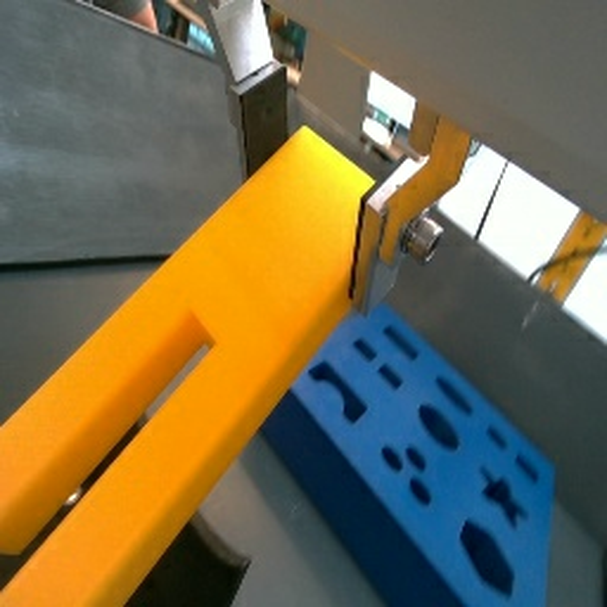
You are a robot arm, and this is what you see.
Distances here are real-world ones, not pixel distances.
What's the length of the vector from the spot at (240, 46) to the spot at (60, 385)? 100 mm
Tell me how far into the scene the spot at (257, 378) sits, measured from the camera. 109 mm
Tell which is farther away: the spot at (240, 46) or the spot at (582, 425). the spot at (582, 425)
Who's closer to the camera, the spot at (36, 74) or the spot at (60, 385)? the spot at (60, 385)
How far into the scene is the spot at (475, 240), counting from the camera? 501 mm
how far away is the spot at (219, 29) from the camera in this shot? 119 mm
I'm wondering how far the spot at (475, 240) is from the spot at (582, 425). 208 mm
